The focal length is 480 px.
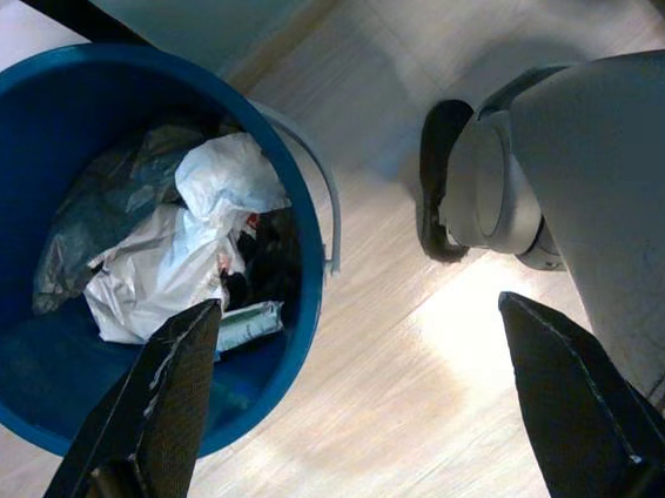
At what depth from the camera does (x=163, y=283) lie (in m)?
0.423

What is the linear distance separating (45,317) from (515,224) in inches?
16.67

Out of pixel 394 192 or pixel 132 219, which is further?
pixel 394 192

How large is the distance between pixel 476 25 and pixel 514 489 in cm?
58.0

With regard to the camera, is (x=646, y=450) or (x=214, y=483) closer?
(x=646, y=450)

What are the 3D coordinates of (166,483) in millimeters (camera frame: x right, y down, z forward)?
(-27, 38, 78)

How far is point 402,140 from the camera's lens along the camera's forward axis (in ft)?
1.880

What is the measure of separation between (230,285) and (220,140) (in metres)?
0.162

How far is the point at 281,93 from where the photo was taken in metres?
0.572

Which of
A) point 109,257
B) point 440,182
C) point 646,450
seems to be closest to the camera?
point 646,450

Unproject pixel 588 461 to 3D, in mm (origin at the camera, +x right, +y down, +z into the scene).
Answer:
(42, 35, 79)

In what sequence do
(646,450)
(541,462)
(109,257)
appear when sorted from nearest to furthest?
(646,450) < (541,462) < (109,257)

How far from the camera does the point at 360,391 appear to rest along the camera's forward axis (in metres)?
0.615

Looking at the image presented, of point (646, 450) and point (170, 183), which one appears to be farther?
point (170, 183)

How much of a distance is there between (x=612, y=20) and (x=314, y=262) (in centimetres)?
48.6

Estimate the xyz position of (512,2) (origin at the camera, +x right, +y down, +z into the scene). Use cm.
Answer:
(20.8, -28.4, 54.3)

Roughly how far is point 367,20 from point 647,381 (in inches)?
20.86

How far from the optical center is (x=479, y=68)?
0.553 m

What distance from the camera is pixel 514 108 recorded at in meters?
0.238

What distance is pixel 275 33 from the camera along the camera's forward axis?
0.532 m

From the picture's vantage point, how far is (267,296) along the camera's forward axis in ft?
1.719

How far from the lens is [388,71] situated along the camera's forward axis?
561mm

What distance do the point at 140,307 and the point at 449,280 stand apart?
357mm
